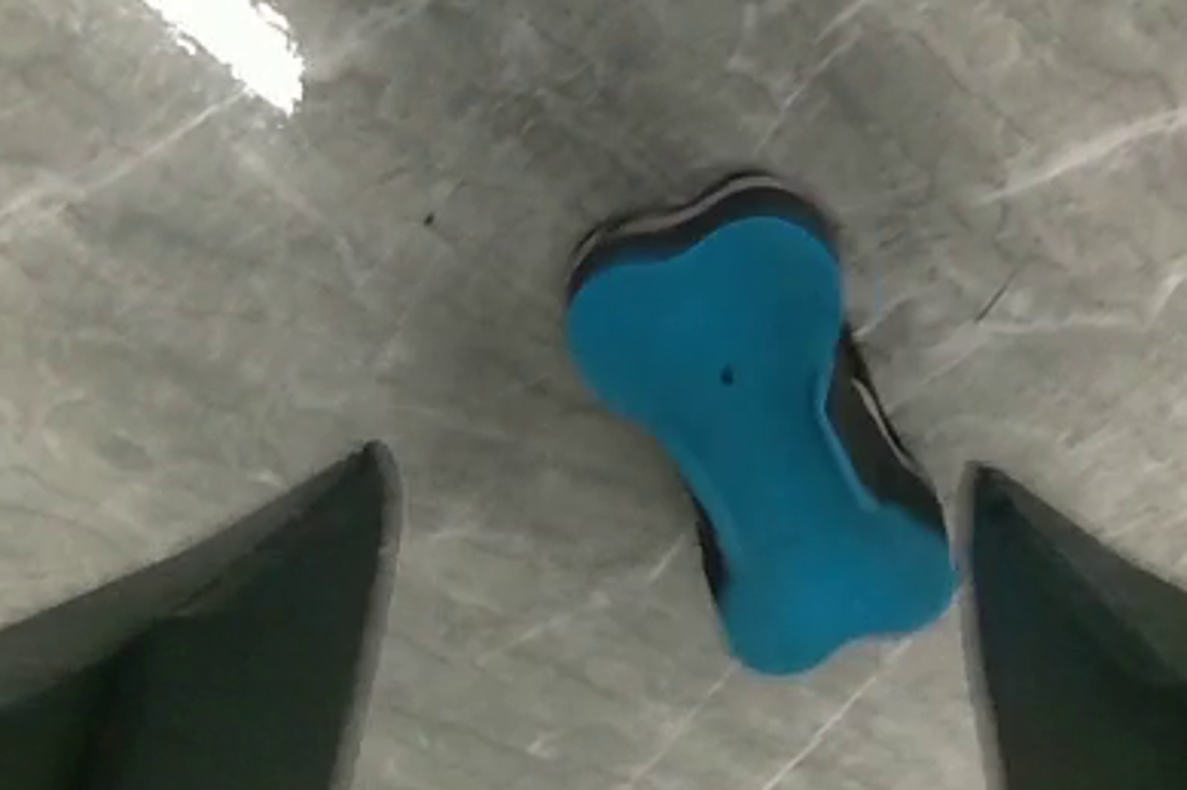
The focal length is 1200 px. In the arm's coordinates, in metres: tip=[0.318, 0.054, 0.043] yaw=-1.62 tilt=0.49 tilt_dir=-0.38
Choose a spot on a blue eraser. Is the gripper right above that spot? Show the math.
Blue eraser: pixel (761, 431)
Spot straight below the gripper: (666, 443)
Offset right in the image ≈ 0.013 m
Offset up in the image ≈ 0.001 m
Image right, in the arm's axes = (cos(yaw), sin(yaw)) = (cos(-1.62), sin(-1.62)) = (-0.049, -0.999)
Image up, in the arm's axes = (-sin(yaw), cos(yaw)) = (0.999, -0.049)
Move = offset right · image right + offset up · image up = 0.013 · (-0.049, -0.999) + 0.001 · (0.999, -0.049) = (0.000, -0.013) m
New position = tip + move = (0.318, 0.054) + (0.000, -0.013) = (0.318, 0.041) m
Distance to move = √(0.000² + (-0.013)²) = 0.013 m
Lined up (within 0.02 m)? 0.013 < 0.02, so yes
